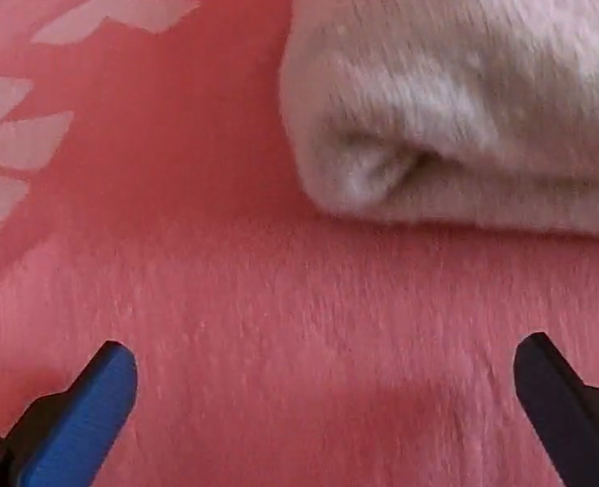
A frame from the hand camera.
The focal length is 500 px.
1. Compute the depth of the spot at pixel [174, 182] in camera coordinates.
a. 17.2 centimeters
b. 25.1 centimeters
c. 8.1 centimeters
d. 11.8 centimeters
a. 17.2 centimeters
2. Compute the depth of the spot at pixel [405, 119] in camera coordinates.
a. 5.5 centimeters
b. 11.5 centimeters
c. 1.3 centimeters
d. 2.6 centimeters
b. 11.5 centimeters
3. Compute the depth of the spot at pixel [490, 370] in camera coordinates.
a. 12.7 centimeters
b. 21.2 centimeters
a. 12.7 centimeters
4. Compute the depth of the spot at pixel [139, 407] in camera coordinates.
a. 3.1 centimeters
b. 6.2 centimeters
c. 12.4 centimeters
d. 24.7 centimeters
c. 12.4 centimeters
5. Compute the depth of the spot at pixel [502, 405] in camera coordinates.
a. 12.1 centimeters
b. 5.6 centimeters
a. 12.1 centimeters
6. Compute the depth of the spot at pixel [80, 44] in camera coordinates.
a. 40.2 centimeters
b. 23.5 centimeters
b. 23.5 centimeters
